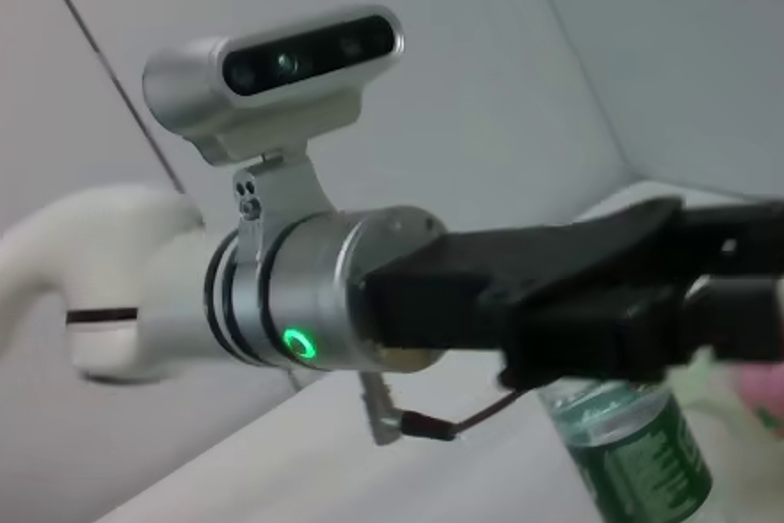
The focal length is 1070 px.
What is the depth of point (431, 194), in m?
0.993
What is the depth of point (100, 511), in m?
0.898
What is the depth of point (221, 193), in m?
0.917
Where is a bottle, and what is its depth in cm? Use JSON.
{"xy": [637, 466], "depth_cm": 50.7}
